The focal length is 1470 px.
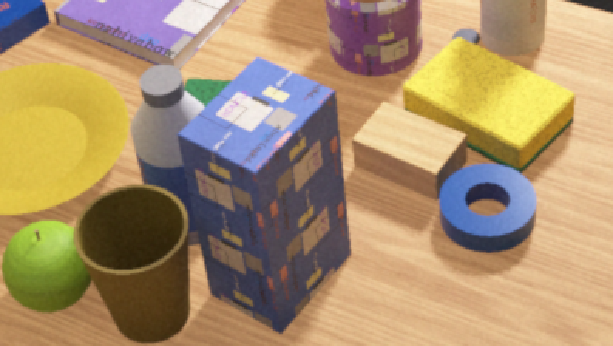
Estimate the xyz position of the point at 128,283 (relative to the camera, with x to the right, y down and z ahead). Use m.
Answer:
(-0.117, 0.073, 0.970)

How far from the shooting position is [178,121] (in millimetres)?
1015

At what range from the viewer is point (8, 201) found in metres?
1.123

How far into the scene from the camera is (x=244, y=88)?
3.154 ft

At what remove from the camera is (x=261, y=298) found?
1016 millimetres

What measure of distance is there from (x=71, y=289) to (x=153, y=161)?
10.7cm

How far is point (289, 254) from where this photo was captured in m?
0.994

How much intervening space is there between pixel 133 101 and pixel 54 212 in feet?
0.421

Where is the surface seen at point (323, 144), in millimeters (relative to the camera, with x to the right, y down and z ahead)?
(11, -19, 970)

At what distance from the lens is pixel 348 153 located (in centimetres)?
114.5

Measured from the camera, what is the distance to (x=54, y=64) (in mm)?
1216

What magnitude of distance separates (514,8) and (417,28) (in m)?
0.077

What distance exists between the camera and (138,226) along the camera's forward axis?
1034 millimetres

